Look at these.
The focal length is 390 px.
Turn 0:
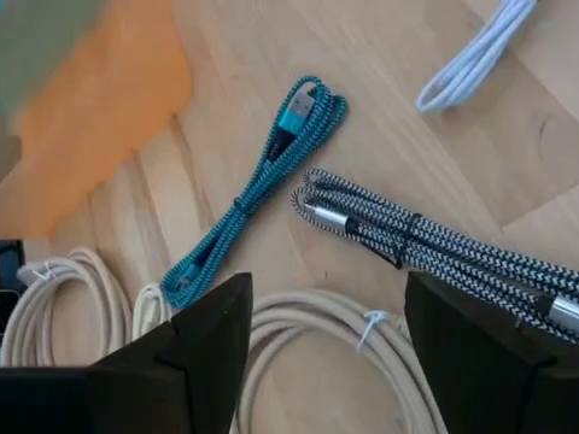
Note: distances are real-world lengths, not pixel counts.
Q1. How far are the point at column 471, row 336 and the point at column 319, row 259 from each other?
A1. The distance separating the point at column 471, row 336 and the point at column 319, row 259 is roughly 14.3 centimeters.

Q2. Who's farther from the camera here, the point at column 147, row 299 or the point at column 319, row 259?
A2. As for the point at column 147, row 299 and the point at column 319, row 259, the farther away is the point at column 147, row 299.

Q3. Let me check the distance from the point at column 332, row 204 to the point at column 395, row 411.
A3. The straight-line distance between the point at column 332, row 204 and the point at column 395, row 411 is 10.5 centimeters.

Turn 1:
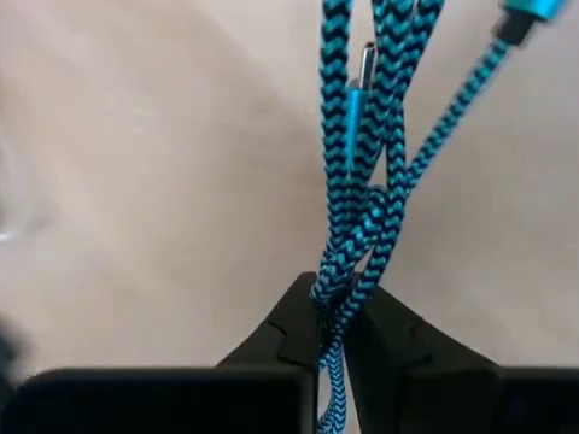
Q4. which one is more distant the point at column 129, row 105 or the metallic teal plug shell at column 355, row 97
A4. Comparing the point at column 129, row 105 with the metallic teal plug shell at column 355, row 97, the object at greater depth is the point at column 129, row 105.

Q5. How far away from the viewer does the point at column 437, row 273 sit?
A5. The depth of the point at column 437, row 273 is 13.2 centimeters.

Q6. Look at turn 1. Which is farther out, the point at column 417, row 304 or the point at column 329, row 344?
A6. Comparing the point at column 329, row 344 and the point at column 417, row 304, the more distant object is the point at column 417, row 304.

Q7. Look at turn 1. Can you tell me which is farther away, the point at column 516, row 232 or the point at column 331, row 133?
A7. Seen from the camera, of the point at column 516, row 232 and the point at column 331, row 133 the further one is the point at column 516, row 232.

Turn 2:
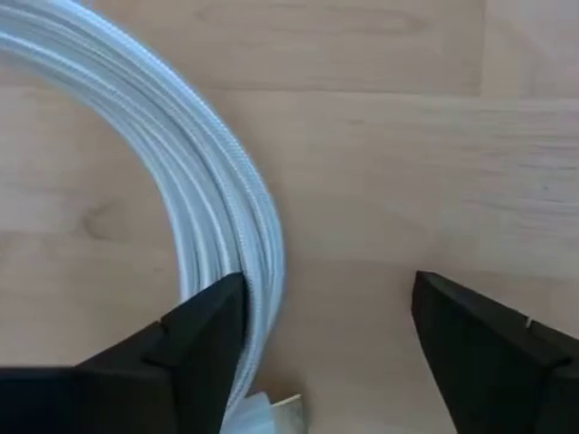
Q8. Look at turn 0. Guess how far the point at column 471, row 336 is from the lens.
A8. Seen from the camera, the point at column 471, row 336 lies at a depth of 7.3 centimeters.

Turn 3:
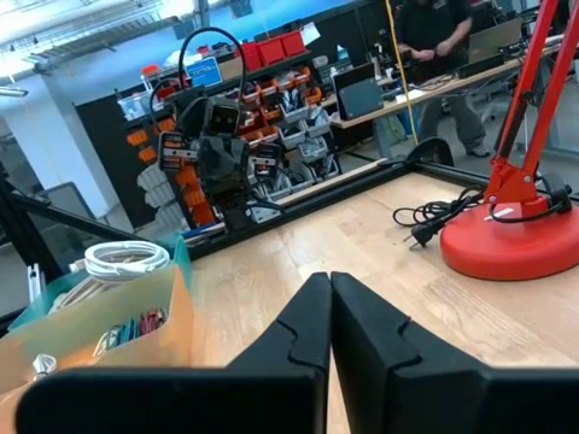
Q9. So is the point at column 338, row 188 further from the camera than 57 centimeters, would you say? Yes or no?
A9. Yes

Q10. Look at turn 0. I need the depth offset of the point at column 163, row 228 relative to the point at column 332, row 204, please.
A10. The extra depth of the point at column 163, row 228 over the point at column 332, row 204 is 7.7 centimeters.

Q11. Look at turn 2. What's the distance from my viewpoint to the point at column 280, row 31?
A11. Measured from the camera, the point at column 280, row 31 is 10.8 centimeters away.

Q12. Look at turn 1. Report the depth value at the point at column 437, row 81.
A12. The photo places the point at column 437, row 81 at a depth of 11.5 centimeters.

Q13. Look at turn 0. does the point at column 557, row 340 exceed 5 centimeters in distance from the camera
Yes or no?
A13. Yes

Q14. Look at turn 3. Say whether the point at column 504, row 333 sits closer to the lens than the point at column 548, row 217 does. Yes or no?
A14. Yes

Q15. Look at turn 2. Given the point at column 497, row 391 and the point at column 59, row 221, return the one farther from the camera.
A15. Of the point at column 497, row 391 and the point at column 59, row 221, the camera is farther from the point at column 59, row 221.

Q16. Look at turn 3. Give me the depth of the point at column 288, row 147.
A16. The point at column 288, row 147 lies at roughly 302.0 centimeters from the camera.

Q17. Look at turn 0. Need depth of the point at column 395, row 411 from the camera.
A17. Relative to the camera, the point at column 395, row 411 sits at a depth of 18.1 centimeters.

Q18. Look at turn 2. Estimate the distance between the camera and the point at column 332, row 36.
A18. As far as I can tell, the point at column 332, row 36 is 10.7 centimeters from the camera.

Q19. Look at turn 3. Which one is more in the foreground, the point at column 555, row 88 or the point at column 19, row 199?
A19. The point at column 555, row 88 and the point at column 19, row 199 differ in depth, and the closer of them is the point at column 555, row 88.

